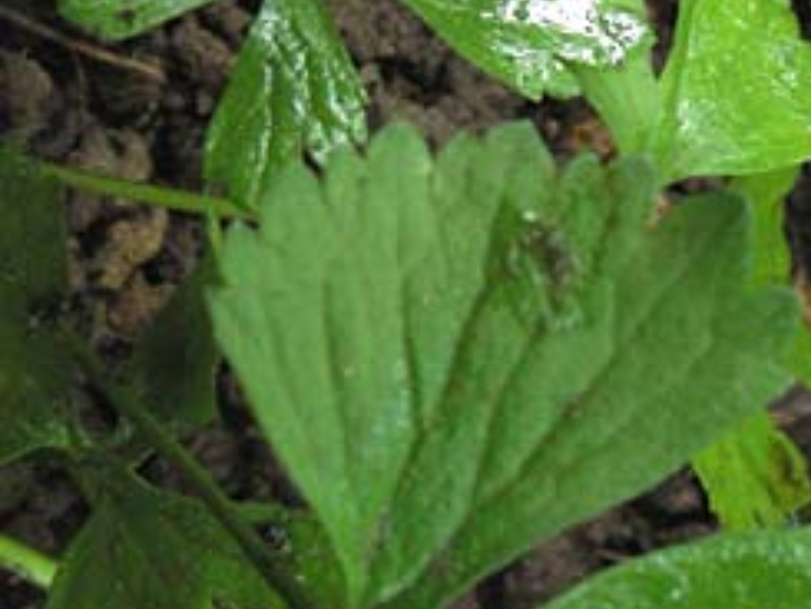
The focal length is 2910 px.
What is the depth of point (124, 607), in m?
0.251
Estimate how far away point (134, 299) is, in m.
0.303
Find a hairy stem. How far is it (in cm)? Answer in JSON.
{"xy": [143, 193], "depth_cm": 27.5}
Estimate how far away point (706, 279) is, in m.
0.222
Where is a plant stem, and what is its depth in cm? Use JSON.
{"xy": [213, 501], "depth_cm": 23.4}
